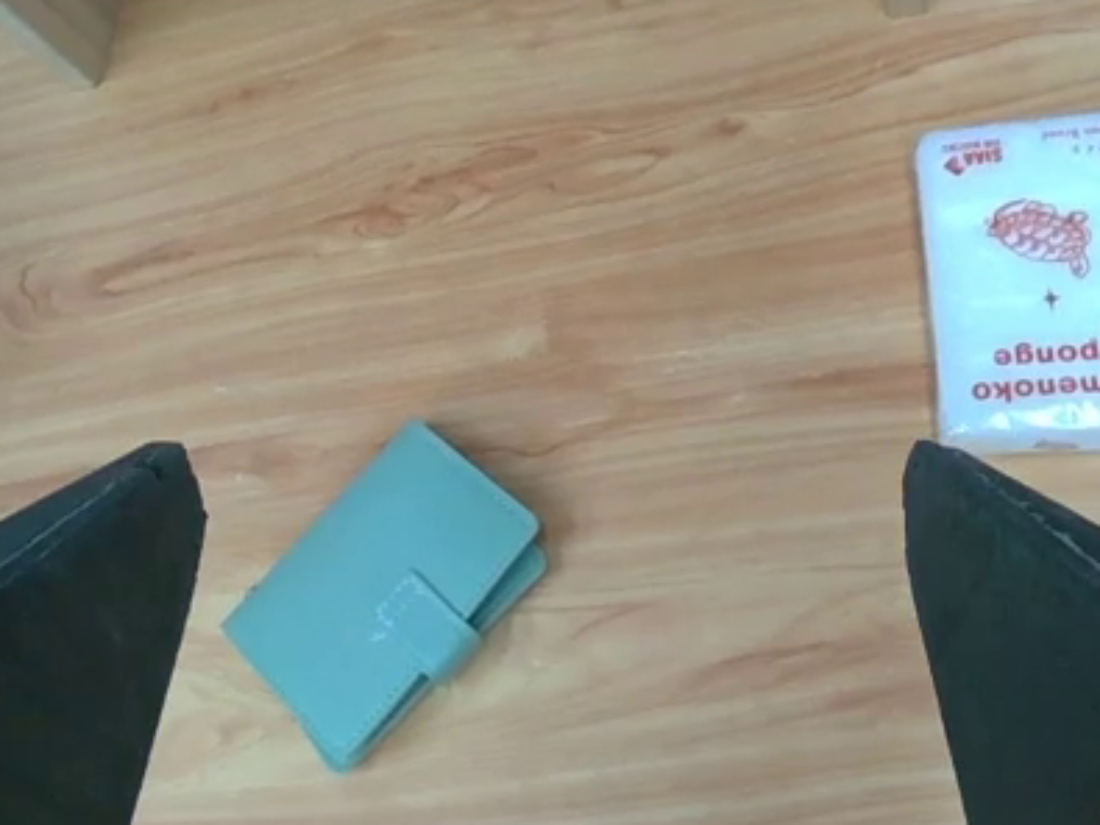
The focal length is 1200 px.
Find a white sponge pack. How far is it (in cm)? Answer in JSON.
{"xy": [1045, 282], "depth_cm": 38.3}
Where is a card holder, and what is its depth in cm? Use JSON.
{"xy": [385, 592], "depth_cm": 41.7}
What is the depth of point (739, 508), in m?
0.41
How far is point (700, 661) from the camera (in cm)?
40.0
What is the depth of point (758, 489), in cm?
41.6
